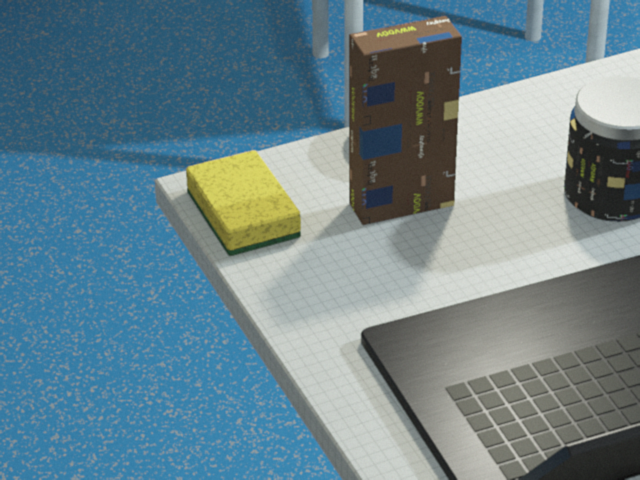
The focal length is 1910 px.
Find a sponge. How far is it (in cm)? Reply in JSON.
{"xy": [243, 203], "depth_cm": 166.9}
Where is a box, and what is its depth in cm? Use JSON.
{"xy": [403, 119], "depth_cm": 163.4}
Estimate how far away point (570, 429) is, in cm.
146.1
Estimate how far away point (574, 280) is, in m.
1.607
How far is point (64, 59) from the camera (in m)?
3.345
